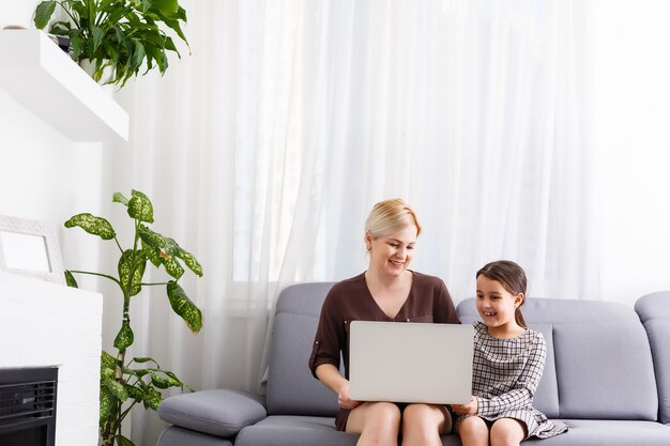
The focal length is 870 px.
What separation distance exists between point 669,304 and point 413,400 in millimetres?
1559

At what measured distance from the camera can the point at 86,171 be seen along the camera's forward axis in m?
3.42

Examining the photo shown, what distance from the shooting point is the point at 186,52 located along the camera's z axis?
378 cm

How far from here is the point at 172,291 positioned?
323 centimetres

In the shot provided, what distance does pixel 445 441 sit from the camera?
2.63 meters

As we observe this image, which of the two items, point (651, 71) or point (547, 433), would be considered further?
point (651, 71)

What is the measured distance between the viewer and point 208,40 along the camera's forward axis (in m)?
3.77

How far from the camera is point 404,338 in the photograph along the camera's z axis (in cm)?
241

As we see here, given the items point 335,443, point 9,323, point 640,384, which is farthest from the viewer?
point 640,384

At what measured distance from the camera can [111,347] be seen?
370cm

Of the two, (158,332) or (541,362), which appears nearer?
(541,362)

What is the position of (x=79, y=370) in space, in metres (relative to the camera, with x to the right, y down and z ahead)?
(-0.72, 0.42, 2.45)

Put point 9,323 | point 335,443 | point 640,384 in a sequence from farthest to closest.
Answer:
point 640,384 → point 335,443 → point 9,323

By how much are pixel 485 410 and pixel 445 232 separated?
118 centimetres

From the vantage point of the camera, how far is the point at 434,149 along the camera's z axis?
148 inches

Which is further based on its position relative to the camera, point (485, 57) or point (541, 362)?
point (485, 57)

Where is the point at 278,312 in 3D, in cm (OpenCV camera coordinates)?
(-23, 36, 351)

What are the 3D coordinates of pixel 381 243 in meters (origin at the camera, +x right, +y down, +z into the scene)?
(0.15, 0.07, 2.80)

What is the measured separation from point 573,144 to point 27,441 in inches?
100

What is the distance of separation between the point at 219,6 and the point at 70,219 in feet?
4.03

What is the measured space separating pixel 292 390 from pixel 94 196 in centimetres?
116

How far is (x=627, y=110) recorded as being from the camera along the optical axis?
12.6 ft

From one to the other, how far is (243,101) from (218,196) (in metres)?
0.44
